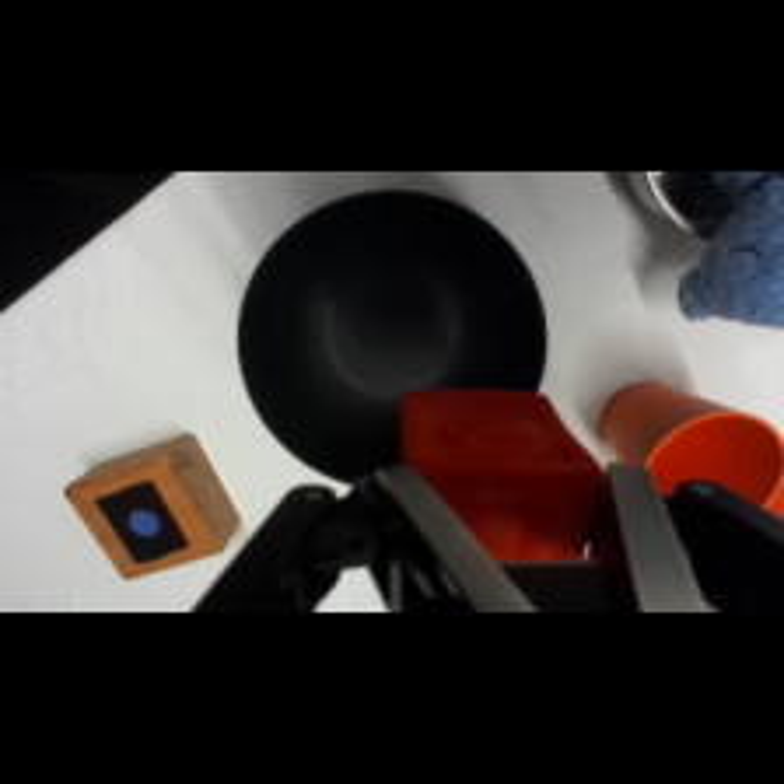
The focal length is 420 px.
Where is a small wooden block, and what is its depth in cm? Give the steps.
Location: (152, 505)
Edges: (129, 456), (182, 562)
Span in pixels = √((182 − 129)² + (562 − 456)²) = 119 px
Real span ≈ 8.9 cm
Distance = focal length × real span / span in pixels = 420 × 8.9 / 119 = 31.4 cm
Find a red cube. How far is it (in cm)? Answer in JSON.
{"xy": [495, 474], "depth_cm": 11.3}
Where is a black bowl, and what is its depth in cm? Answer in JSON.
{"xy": [376, 323], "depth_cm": 29.3}
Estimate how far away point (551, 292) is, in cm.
28.3
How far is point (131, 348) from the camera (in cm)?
30.6
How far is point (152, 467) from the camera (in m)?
0.295
